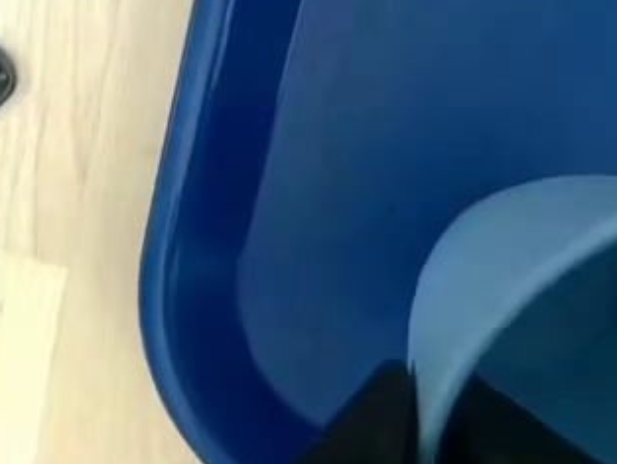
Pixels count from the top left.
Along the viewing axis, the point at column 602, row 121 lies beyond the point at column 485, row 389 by 9 cm.
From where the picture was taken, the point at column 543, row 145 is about 18 cm away.
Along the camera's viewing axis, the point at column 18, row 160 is 19 cm out.
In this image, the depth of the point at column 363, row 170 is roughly 18 cm.
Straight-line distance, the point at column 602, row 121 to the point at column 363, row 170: 7 cm.
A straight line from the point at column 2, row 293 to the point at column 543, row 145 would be 16 cm long.
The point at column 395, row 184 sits 18 cm from the camera.
